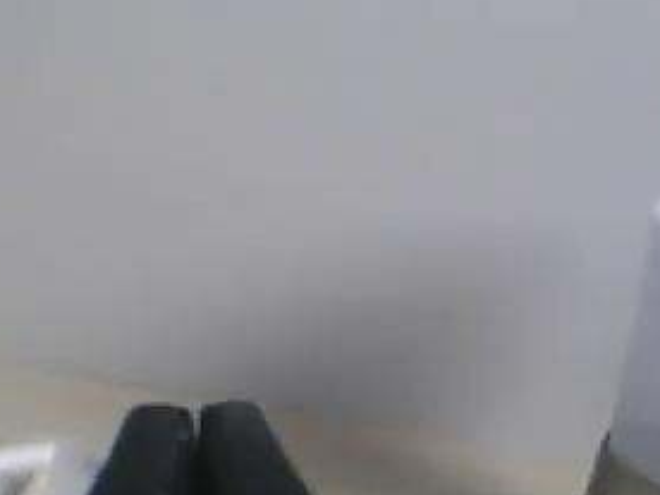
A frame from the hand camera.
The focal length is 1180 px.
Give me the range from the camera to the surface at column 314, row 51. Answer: 68.2 cm
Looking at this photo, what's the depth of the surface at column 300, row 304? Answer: 75.6 cm
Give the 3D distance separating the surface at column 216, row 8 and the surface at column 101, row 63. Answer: 7.6 cm
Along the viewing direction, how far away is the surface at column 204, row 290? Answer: 75.0 cm
